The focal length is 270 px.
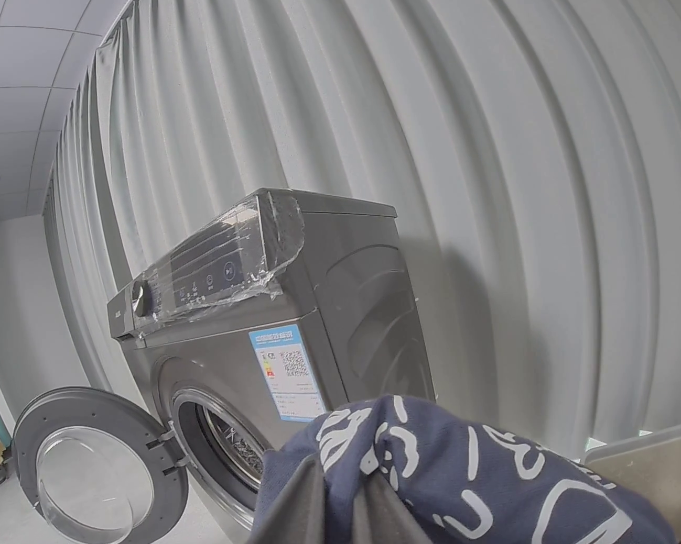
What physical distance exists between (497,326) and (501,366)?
117 millimetres

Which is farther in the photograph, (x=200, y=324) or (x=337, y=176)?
(x=337, y=176)

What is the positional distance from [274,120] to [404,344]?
81.8 centimetres

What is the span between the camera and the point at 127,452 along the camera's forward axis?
41.7 cm

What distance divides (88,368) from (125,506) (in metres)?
2.528

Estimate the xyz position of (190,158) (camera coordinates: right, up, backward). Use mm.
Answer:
(-625, 498, -1038)

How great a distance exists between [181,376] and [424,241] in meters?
0.652

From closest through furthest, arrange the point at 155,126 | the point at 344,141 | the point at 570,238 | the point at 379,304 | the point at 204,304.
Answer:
the point at 204,304
the point at 379,304
the point at 570,238
the point at 344,141
the point at 155,126

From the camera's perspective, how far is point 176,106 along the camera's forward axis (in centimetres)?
102.4

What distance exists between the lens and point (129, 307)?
1.409 ft

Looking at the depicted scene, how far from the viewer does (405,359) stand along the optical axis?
0.460 metres

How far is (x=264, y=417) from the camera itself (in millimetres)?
300

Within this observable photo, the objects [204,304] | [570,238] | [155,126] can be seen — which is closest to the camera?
[204,304]

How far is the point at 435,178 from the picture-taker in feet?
2.251

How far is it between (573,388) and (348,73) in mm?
1070

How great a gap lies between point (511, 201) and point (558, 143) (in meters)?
0.192

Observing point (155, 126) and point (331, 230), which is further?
point (155, 126)

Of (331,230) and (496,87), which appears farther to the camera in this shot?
(496,87)

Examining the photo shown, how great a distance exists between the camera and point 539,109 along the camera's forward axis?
1.657 ft

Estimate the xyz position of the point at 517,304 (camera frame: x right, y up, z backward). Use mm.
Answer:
(471, -73, -645)

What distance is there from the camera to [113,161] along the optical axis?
123.5 centimetres

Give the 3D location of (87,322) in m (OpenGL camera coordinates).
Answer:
(-2.188, -0.357, -1.770)

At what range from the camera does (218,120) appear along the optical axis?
96.3 centimetres
